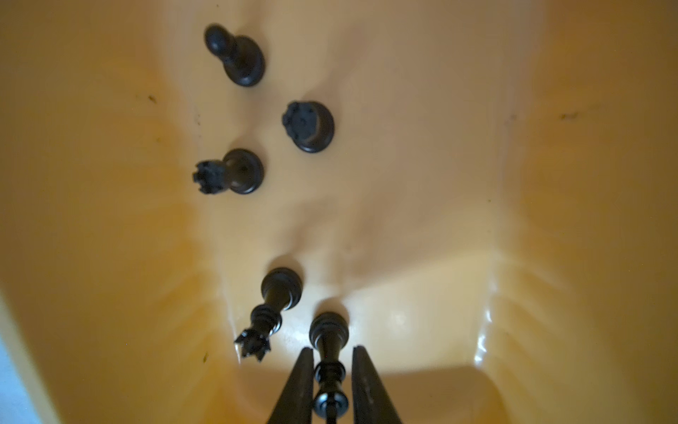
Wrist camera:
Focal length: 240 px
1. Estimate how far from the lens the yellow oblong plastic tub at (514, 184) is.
I'd estimate 9.8 centimetres.
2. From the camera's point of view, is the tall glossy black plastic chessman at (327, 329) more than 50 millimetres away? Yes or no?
yes
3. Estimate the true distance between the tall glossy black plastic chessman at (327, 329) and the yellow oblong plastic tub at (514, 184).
Best guess: 10.1 centimetres.
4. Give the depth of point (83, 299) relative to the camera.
6.6 centimetres, roughly.
